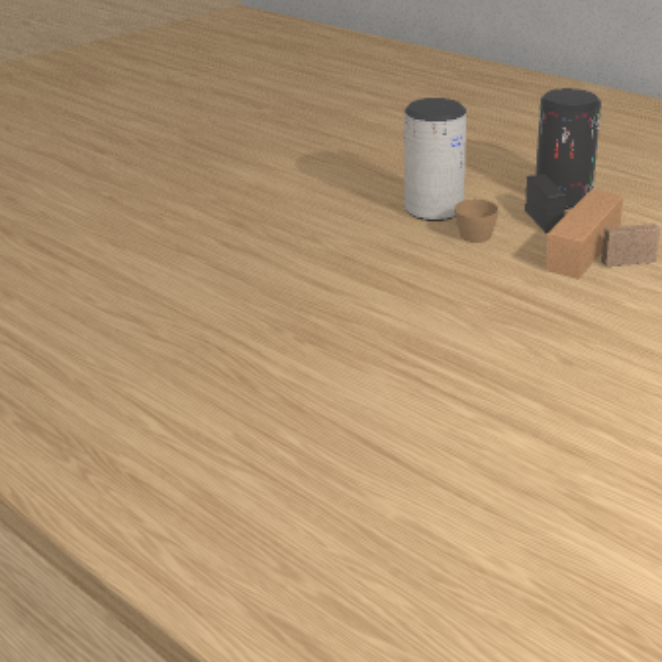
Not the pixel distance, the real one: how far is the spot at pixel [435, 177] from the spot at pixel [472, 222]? ~7.1 cm
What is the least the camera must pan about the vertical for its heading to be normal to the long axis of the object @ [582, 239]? ~57 deg
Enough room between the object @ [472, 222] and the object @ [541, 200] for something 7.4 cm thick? nope
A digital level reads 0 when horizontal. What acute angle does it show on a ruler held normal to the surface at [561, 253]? ~0 deg
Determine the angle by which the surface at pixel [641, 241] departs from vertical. ~1 deg
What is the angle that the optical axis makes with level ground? ~32 deg
